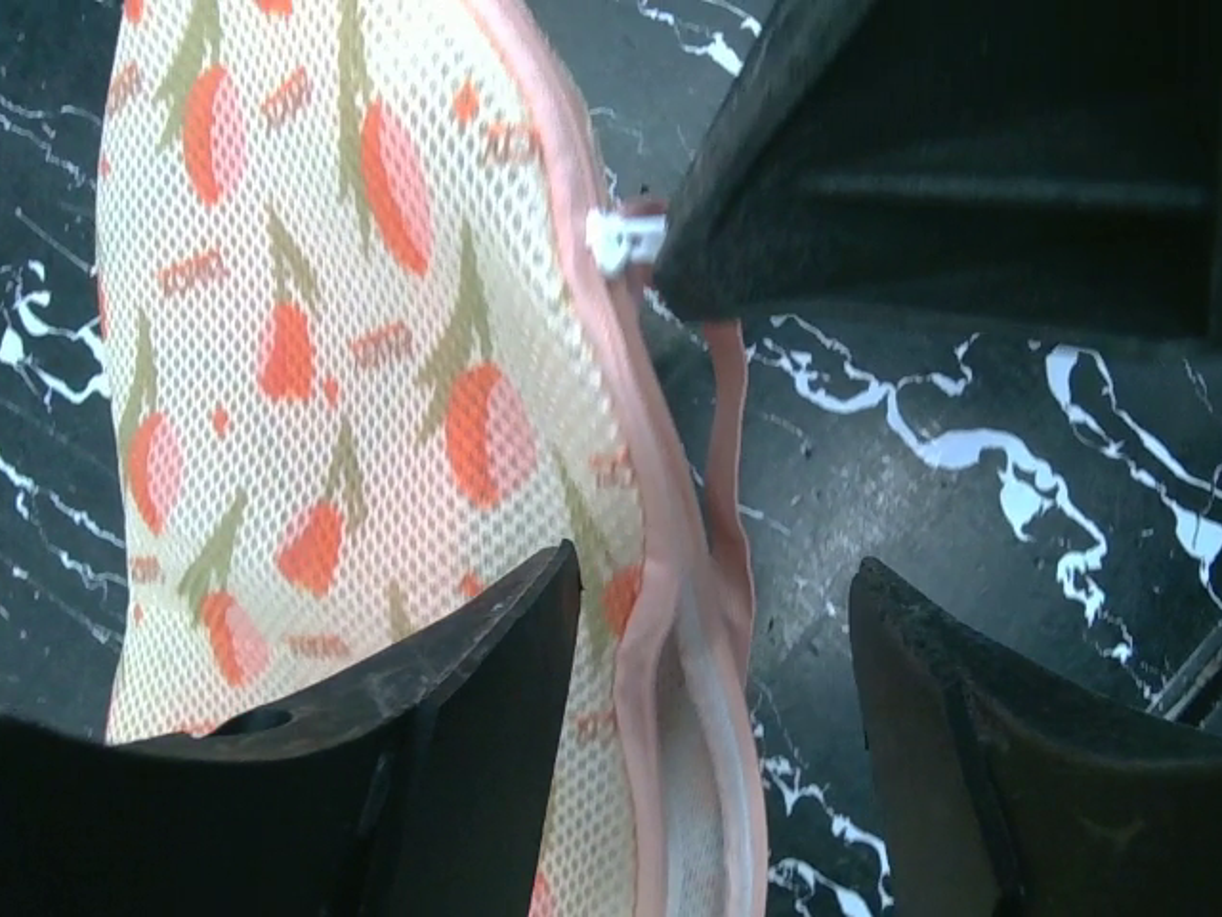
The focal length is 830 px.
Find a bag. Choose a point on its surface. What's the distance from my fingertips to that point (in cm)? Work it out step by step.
Where the fingertips would meet: pixel (709, 571), depth ~ 14.9 cm
Bag: pixel (388, 409), depth ~ 16.8 cm
Forward = object depth - fingertip depth = 16.8 - 14.9 = 1.9 cm
Right of the fingertips ~ -6.6 cm
Down from the fingertips ~ -3.0 cm
Straight-line distance = sqrt(forward**2 + right**2 + down**2) = sqrt(1.9**2 + (-6.6)**2 + (-3.0)**2) = 7.5 cm
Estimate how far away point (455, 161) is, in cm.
13.5
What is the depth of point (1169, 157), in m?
0.08
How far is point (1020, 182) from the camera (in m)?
0.09
